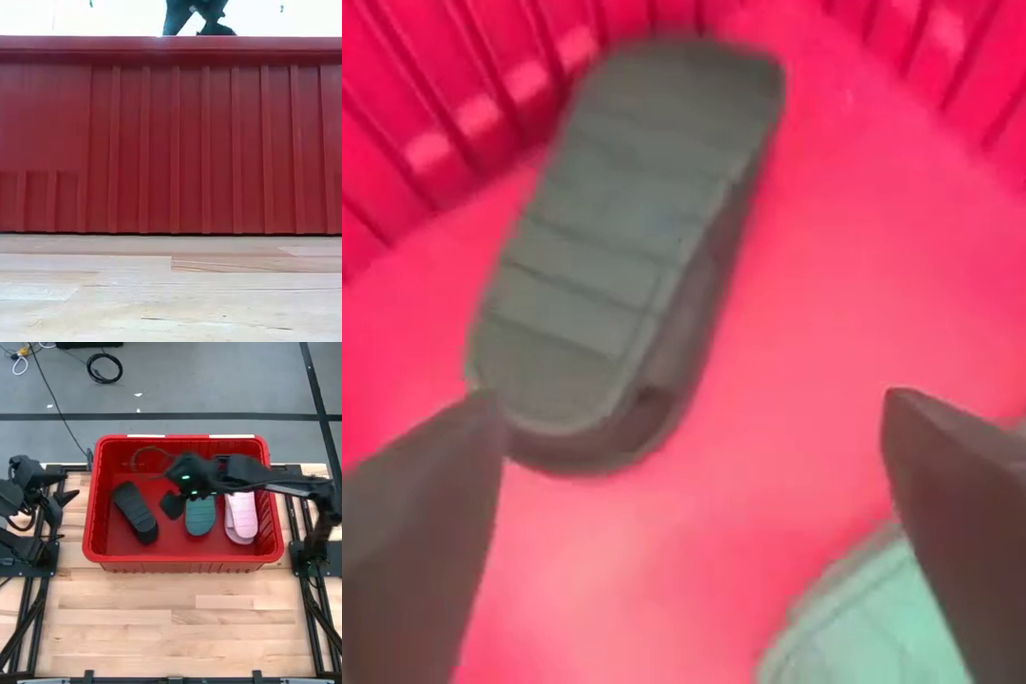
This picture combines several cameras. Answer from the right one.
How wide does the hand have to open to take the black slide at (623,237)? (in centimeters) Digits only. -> 9.6
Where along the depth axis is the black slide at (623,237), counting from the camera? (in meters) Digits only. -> 0.307
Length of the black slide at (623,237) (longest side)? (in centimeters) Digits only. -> 21.2
